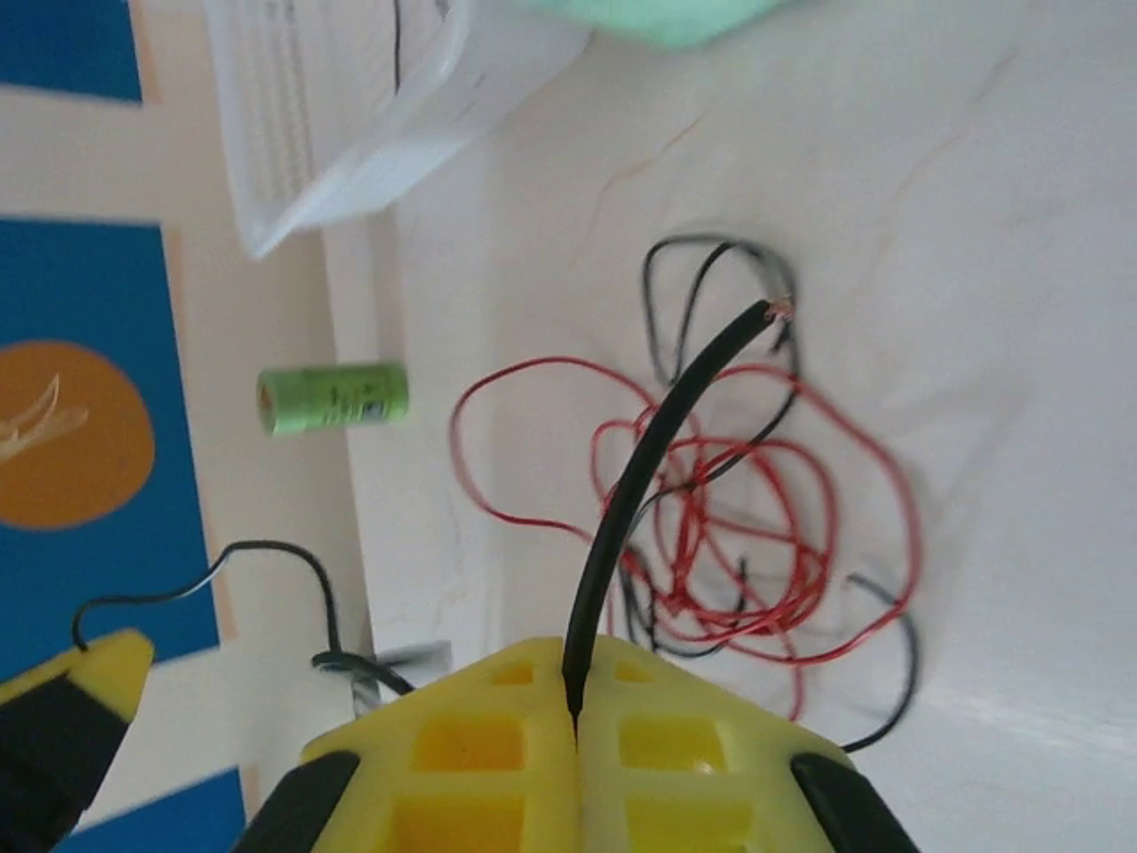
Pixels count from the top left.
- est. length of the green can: 112 mm.
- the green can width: 47 mm.
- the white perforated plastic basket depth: 552 mm.
